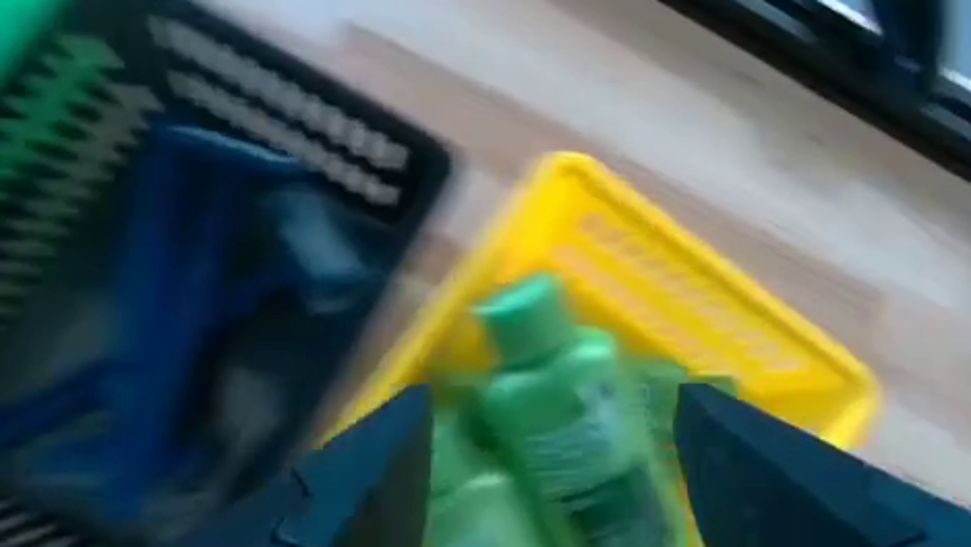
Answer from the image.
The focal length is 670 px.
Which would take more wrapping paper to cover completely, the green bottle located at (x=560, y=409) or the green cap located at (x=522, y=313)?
the green bottle
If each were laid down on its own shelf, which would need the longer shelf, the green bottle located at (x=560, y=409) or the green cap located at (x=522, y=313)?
the green bottle
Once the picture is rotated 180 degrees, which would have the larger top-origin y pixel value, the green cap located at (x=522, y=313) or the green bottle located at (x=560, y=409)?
the green cap
